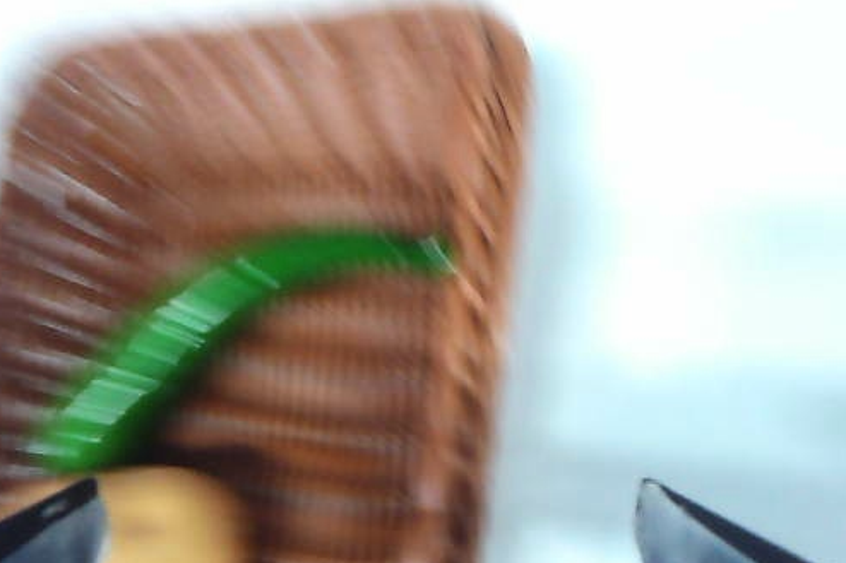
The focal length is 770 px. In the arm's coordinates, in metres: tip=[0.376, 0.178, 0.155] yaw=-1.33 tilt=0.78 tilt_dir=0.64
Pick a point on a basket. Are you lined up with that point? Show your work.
Basket: at (375, 113)
Going straight down, the gripper lands at: (512, 554)
Error right in the picture ≈ -0.030 m
Error up in the picture ≈ 0.142 m
Picture right, in the arm's axes = (cos(yaw), sin(yaw)) = (cos(-1.33), sin(-1.33)) = (0.238, -0.971)
Picture up, in the arm's axes = (-sin(yaw), cos(yaw)) = (0.971, 0.238)
Move = error right × picture right + error up × picture up = -0.030 × (0.238, -0.971) + 0.142 × (0.971, 0.238) = (0.131, 0.063) m
Target = tip + move = (0.376, 0.178) + (0.131, 0.063) = (0.507, 0.241) m
Length of the move = √(0.131² + 0.063²) = 0.145 m
Lined up (within 0.02 m)? 0.145 ≥ 0.02, so no
